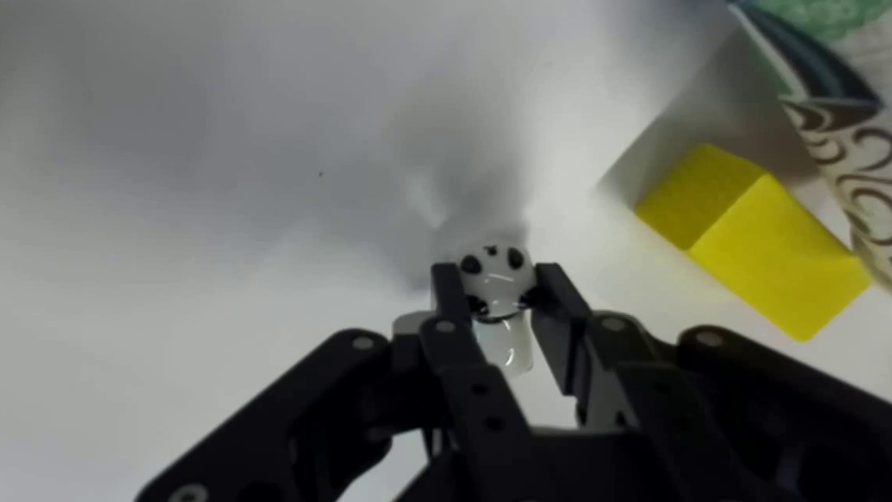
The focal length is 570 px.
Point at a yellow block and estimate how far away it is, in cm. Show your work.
Pixel: (721, 208)
Edge pixels: (672, 170), (844, 307)
Apparent size = sqrt((844 - 672)^2 + (307 - 170)^2) = 220 px
Real size: about 6.4 cm
Distance = focal length * real size / apparent size = 570 * 6.4 / 220 = 16.6 cm
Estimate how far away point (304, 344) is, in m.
0.187
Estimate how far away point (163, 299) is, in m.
0.172
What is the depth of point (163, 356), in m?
0.182
